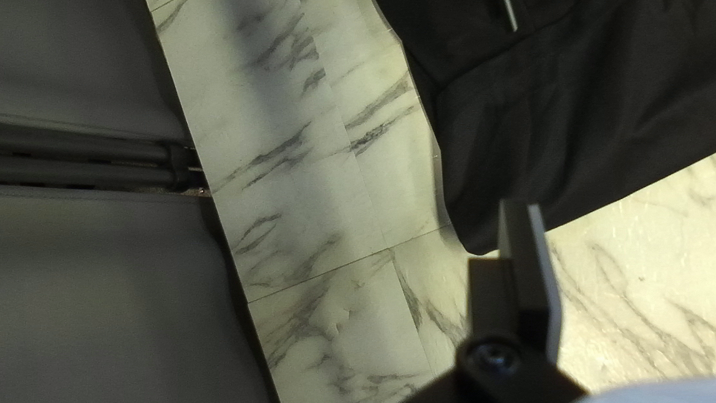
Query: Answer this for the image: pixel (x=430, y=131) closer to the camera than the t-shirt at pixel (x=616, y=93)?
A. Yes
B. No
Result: B
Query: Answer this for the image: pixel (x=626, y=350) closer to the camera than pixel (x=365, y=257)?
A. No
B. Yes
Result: B
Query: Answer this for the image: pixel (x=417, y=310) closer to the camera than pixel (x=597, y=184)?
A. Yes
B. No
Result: B
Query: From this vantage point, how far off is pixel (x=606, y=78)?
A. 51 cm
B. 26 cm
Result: A
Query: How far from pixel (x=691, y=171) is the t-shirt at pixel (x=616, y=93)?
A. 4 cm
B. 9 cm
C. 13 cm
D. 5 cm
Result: B
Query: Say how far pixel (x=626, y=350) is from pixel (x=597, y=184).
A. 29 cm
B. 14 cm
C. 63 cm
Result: B
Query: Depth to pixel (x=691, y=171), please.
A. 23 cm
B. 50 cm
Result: B
